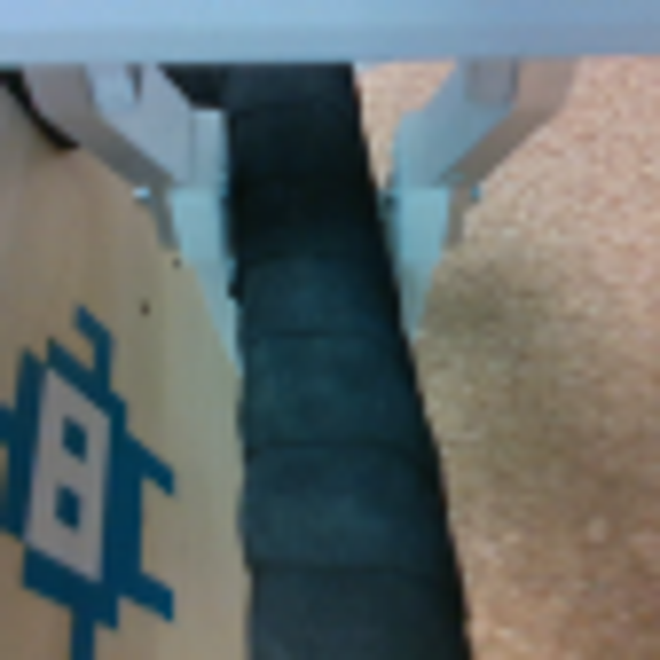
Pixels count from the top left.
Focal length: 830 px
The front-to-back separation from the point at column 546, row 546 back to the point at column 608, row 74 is 9.5 centimeters.
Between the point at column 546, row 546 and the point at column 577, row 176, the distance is 14.8 centimeters.
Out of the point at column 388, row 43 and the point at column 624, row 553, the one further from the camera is the point at column 624, row 553.
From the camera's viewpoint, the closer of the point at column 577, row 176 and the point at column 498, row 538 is the point at column 498, row 538.
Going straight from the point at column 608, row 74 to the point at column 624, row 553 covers 20.3 centimeters.
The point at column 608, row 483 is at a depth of 25.6 centimeters.
